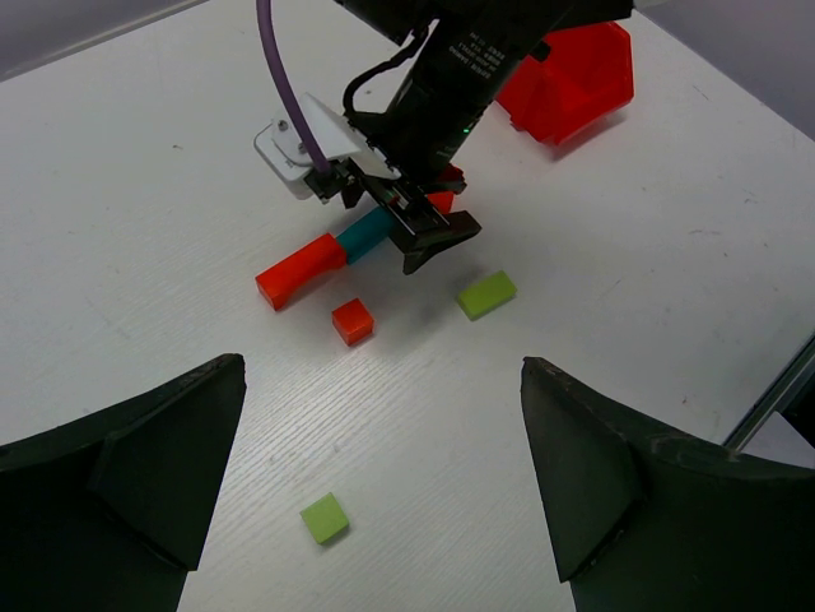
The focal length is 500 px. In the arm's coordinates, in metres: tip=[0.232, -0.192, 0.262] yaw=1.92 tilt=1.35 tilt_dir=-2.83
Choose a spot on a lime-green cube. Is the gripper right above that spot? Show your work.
Lime-green cube: at (324, 517)
Going straight down, the gripper lands at: (347, 482)
Offset right in the image ≈ -0.016 m
Offset up in the image ≈ -0.025 m
Image right, in the arm's axes = (cos(yaw), sin(yaw)) = (cos(1.92), sin(1.92)) = (-0.342, 0.940)
Image up, in the arm's axes = (-sin(yaw), cos(yaw)) = (-0.940, -0.342)
Move = offset right × image right + offset up × image up = -0.016 × (-0.342, 0.940) + (-0.025) × (-0.940, -0.342) = (0.029, -0.006) m
New position = tip + move = (0.232, -0.192) + (0.029, -0.006) = (0.261, -0.198) m
Length of the move = √(0.029² + (-0.006)²) = 0.030 m
Lined up (within 0.02 m)? 0.030 ≥ 0.02, so no
